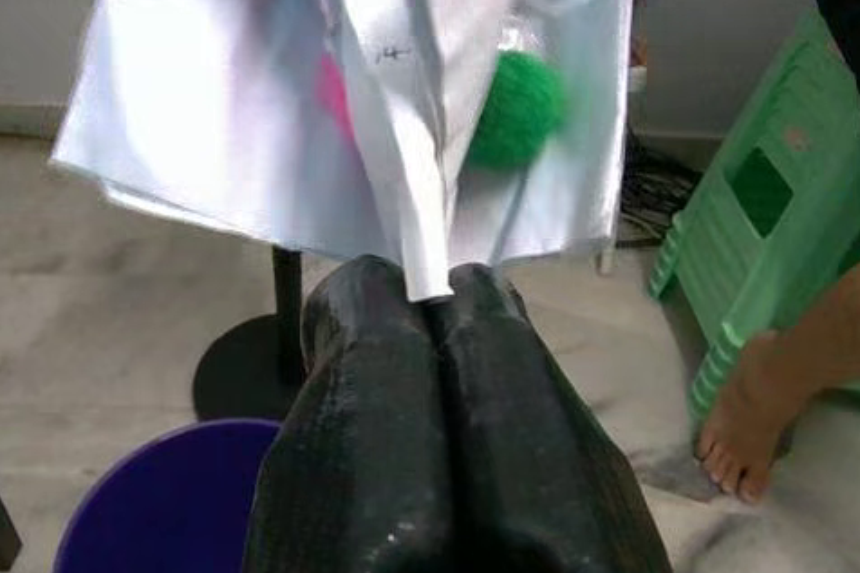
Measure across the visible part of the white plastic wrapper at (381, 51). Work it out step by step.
True size ≈ 8.9 cm
Opposite edges: (93, 18), (625, 79)
Apparent size = √((625 - 93)² + (79 - 18)²) = 535 px
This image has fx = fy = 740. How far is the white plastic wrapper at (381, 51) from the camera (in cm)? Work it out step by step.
Distance from the camera = focal length × true size / apparent size = 740 × 8.9 / 535 = 12.3 cm
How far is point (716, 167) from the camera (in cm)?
111.0
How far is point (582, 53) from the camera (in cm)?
12.2
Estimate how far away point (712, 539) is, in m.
0.93
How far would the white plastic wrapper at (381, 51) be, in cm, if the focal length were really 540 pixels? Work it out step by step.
Distance from the camera = focal length × true size / apparent size = 540 × 8.9 / 535 = 9.0 cm
